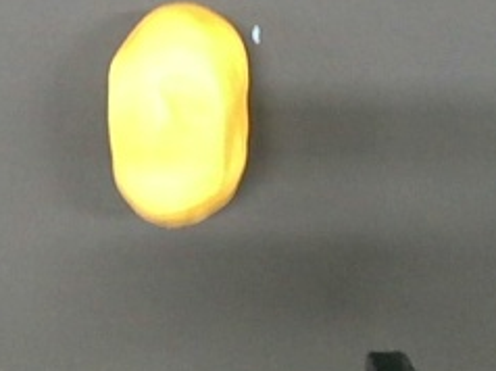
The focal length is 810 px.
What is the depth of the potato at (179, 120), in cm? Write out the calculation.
Actual size: about 9.3 cm
Edges: (179, 3), (179, 226)
Apparent size = 226 - 3 = 223 px
Depth = focal length * actual size / apparent size = 810 * 9.3 / 223 = 33.8 cm
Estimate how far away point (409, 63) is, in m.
0.372
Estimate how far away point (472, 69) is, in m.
0.373
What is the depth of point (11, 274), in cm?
38.9
